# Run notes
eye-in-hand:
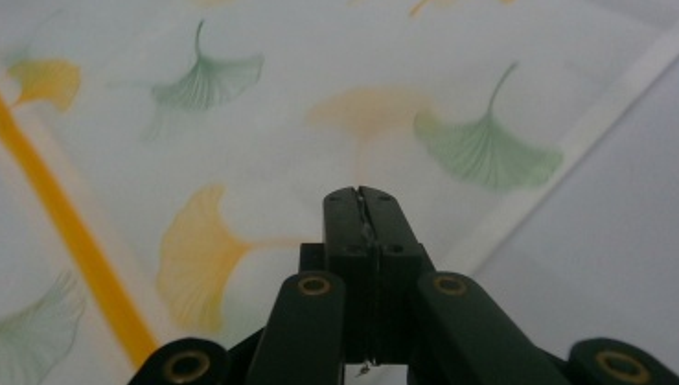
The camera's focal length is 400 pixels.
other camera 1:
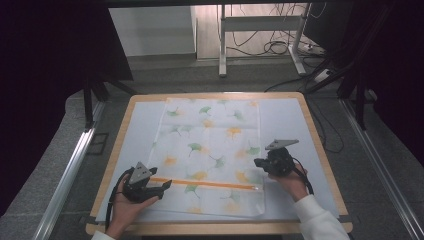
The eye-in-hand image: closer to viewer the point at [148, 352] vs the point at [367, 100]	The point at [148, 352]
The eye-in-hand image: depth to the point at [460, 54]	7.3 inches
